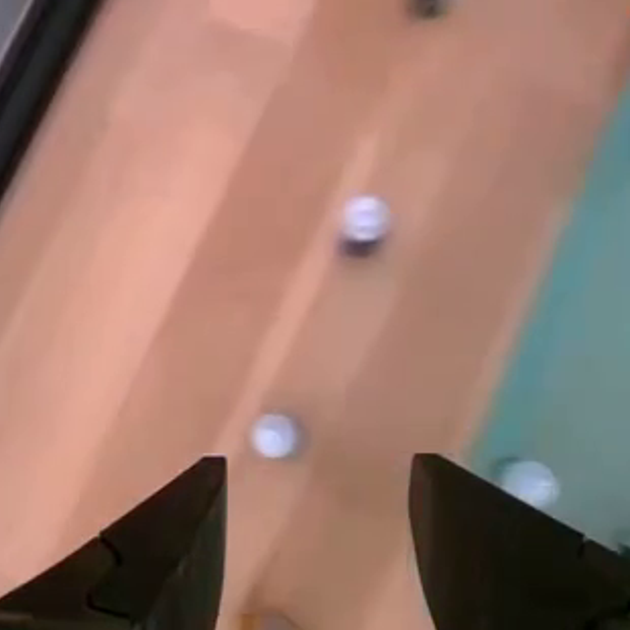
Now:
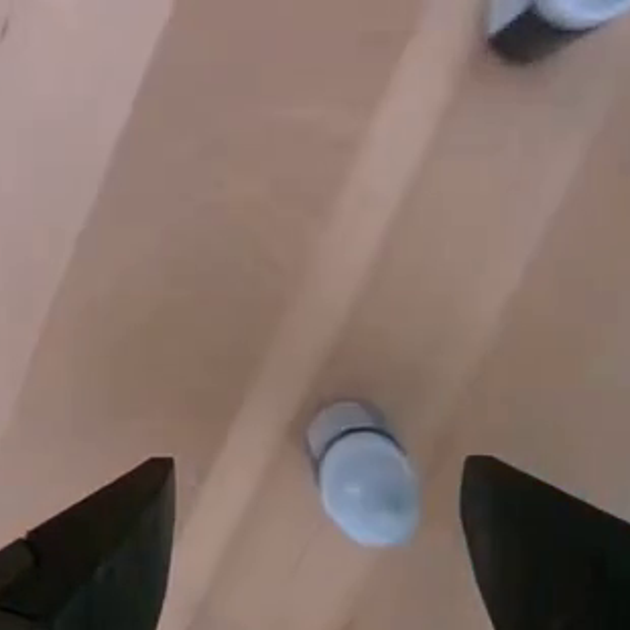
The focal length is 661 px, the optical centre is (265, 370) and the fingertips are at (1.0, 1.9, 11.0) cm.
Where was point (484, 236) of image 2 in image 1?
[347, 334]
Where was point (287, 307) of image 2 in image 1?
[250, 366]
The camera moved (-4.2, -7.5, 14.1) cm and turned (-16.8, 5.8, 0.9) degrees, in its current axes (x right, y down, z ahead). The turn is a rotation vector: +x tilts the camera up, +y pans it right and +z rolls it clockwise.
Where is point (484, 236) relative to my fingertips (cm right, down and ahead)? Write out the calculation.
In image 1: (347, 334)
Lens distortion: small
Without the rotation = (347, 334) rotated by (16.8, -5.8, -0.9) degrees = (280, 131)
Disparity in x = 280 - 484 = -204 px
Pixels from centre = 280 - 265 = 15 px
Depth = (focal length * move right - pixels from centre * move ahead) / disparity = (661 * (-4.2) - 15 * 14.1) / (-204) = (-2776.2 - 211.5) / (-204) = -2987.7 / (-204) = 14.6 cm
Right of the camera = (x - centre x) * depth / focal length = (484 - 265) * 14.6 / 661 = 4.8 cm
Down from the camera = (y - centre y) * depth / focal length = (236 - 370) * 14.6 / 661 = -3.0 cm
From the fingertips = (right, down, depth) - fingertips = (4.8, -3.0, 14.6) - (1.0, 1.9, 11.0) = (3.8, -4.9, 3.6) cm
Would the fingertips close on that exact spot? no
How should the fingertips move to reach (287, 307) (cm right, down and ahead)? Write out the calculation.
In image 1: (250, 366)
Lens distortion: small
Without the rotation = (250, 366) rotated by (16.8, -5.8, -0.9) degrees = (178, 166)
Disparity in y = 166 - 307 = -141 px
Pixels from centre = 166 - 370 = -204 px
Depth = (focal length * move down - pixels from centre * move ahead) / disparity = (661 * (-7.5) - (-204) * 14.1) / (-141) = (-4957.5 - (-2876.4)) / (-141) = -2081.1 / (-141) = 14.8 cm
Right of the camera = (x - centre x) * depth / focal length = (287 - 265) * 14.8 / 661 = 0.5 cm
Down from the camera = (y - centre y) * depth / focal length = (307 - 370) * 14.8 / 661 = -1.4 cm
From the fingertips = (right, down, depth) - fingertips = (0.5, -1.4, 14.8) - (1.0, 1.9, 11.0) = (-0.5, -3.3, 3.8) cm
Would the fingertips close on that exact spot? no
